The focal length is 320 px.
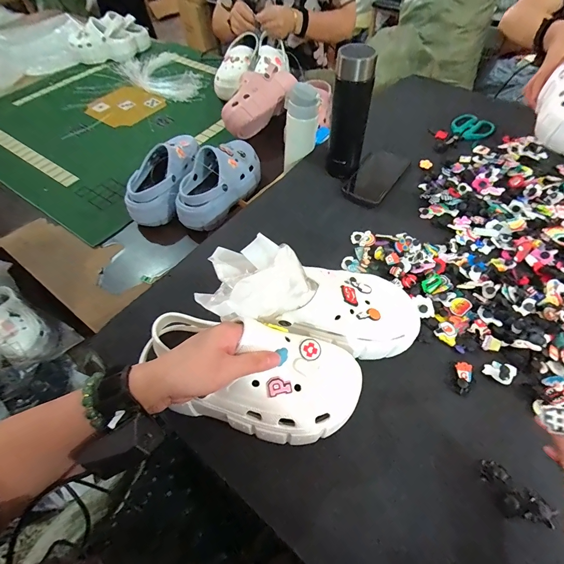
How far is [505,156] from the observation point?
642 mm

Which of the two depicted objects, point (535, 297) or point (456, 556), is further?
point (535, 297)

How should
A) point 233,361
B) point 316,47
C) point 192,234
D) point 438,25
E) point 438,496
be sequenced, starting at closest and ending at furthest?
point 233,361 → point 438,496 → point 192,234 → point 316,47 → point 438,25

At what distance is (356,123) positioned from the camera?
0.565 m

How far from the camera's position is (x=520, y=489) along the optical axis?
0.339 m

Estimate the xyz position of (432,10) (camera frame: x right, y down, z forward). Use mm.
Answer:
(810, -1464, 1752)

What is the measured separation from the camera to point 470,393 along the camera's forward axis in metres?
0.399

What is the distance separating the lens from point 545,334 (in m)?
0.413

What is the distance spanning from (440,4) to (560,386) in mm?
2155

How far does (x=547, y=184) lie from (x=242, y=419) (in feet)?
2.148

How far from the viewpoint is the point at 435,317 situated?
452 millimetres

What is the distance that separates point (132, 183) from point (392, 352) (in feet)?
2.059

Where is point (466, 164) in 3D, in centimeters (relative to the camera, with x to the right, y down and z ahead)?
(36.5, -23.2, 64.1)

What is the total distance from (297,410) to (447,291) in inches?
11.05

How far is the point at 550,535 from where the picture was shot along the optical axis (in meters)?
0.312

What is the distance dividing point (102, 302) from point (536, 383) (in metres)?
0.703

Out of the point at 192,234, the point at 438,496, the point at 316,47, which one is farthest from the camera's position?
the point at 316,47

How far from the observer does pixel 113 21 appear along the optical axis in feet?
3.603

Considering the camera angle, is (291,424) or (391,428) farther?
(391,428)

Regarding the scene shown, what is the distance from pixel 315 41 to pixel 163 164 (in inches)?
35.03

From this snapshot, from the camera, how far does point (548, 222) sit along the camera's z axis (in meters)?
0.531

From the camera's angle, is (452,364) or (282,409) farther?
(452,364)

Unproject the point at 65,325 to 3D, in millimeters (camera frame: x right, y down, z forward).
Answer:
(-558, 112, 838)
